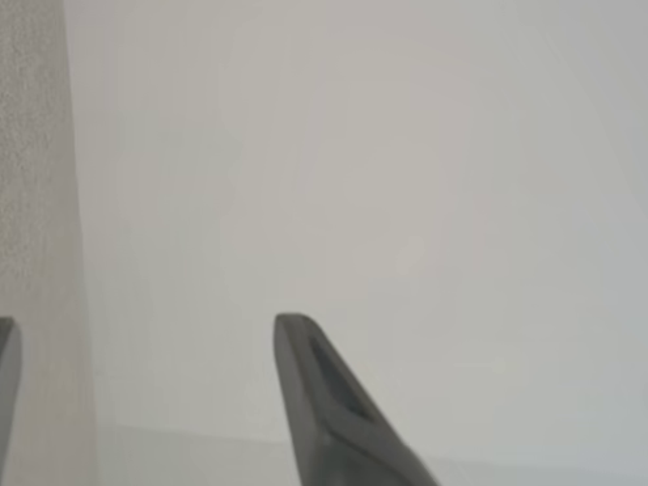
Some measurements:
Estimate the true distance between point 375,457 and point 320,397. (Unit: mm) 11
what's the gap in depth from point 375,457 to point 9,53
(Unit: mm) 184
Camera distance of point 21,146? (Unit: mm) 283
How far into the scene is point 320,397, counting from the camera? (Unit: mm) 86
